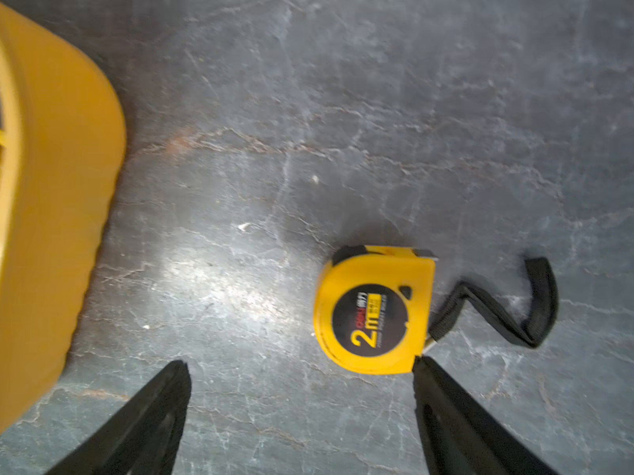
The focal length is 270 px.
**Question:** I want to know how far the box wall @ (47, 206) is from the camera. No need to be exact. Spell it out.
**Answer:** ten centimetres

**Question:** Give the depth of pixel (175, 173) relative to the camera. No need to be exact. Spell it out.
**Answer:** fifteen centimetres

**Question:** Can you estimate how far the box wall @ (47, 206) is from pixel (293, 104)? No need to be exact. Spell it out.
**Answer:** twelve centimetres

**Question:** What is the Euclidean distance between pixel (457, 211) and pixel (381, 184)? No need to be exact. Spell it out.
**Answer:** four centimetres

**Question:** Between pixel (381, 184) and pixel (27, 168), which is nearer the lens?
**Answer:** pixel (27, 168)

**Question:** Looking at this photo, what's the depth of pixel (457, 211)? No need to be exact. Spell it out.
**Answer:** fourteen centimetres

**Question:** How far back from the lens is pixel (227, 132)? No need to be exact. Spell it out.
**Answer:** fourteen centimetres

